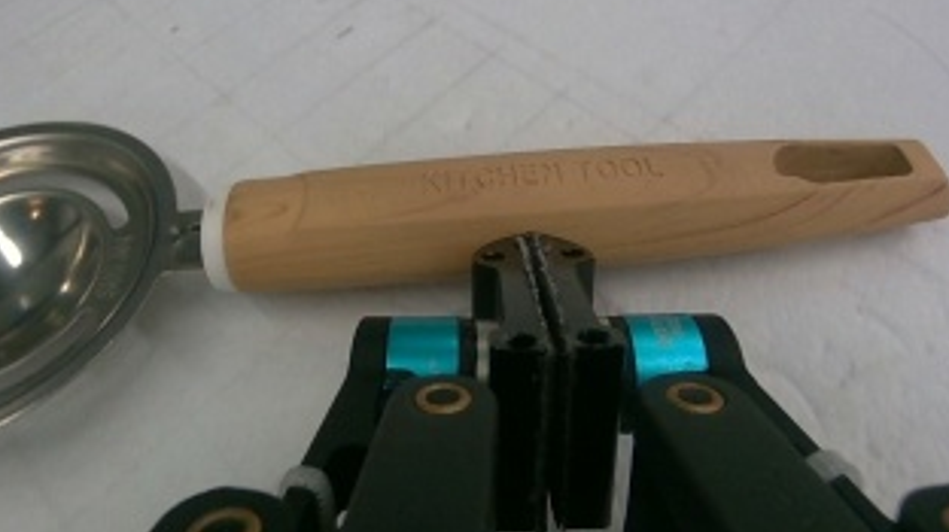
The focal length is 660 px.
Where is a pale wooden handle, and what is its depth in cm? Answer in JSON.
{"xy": [366, 226], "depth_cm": 9.3}
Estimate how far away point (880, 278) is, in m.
0.109
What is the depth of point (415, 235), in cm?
9.3
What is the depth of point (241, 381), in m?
0.112
